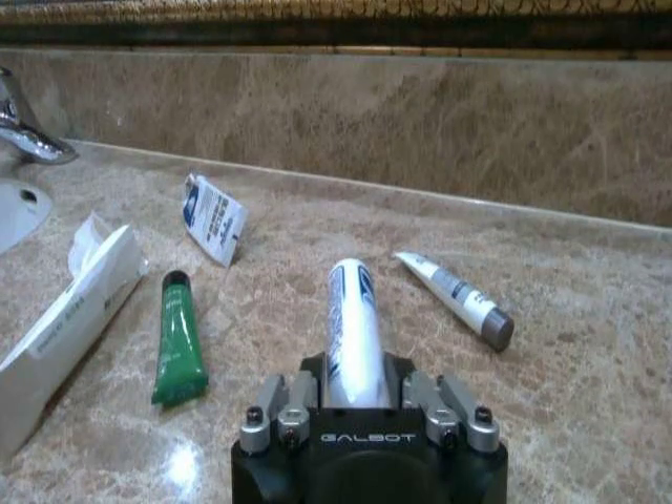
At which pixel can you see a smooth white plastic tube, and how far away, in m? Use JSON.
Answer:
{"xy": [353, 324], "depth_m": 0.218}

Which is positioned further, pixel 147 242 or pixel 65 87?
pixel 65 87

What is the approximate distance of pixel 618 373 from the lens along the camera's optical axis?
239 mm

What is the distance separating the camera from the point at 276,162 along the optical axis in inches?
20.01

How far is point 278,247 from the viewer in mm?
373

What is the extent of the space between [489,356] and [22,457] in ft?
1.032

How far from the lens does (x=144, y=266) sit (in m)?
0.339

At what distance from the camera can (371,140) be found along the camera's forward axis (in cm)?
44.1

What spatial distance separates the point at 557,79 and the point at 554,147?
5.2 cm

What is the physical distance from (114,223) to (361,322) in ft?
1.203

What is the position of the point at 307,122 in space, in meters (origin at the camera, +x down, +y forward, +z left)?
(-0.140, 0.467, 0.044)

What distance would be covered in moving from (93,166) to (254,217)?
0.349 metres

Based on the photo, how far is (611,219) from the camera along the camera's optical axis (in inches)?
14.50

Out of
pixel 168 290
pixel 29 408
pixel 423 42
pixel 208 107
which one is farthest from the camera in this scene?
pixel 208 107

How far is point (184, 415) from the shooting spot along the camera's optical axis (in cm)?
23.0

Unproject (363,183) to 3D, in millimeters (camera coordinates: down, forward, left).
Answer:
(-77, 465, -33)

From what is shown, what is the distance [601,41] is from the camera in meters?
0.322

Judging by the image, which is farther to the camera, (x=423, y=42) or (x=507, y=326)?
(x=423, y=42)
